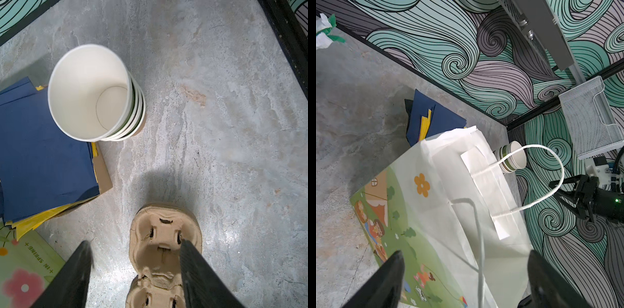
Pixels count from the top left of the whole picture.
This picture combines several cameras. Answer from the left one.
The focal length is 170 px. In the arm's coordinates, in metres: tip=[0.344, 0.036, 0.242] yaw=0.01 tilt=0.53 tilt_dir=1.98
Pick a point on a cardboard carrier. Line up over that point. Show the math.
Cardboard carrier: pixel (164, 239)
Spot straight below the gripper: (160, 182)
Offset right in the image ≈ 0.007 m
Offset up in the image ≈ -0.088 m
Image right, in the arm's axes = (cos(yaw), sin(yaw)) = (cos(0.01), sin(0.01)) = (1.000, 0.010)
Image up, in the arm's axes = (-sin(yaw), cos(yaw)) = (-0.010, 1.000)
Move = offset right · image right + offset up · image up = 0.007 · (1.000, 0.010) + (-0.088) · (-0.010, 1.000) = (0.008, -0.088) m
Target = tip + move = (0.344, 0.036) + (0.008, -0.088) = (0.352, -0.052) m
Distance to move = √(0.008² + (-0.088)²) = 0.088 m
Lined up before moving (within 0.02 m)? 0.088 ≥ 0.02, so no
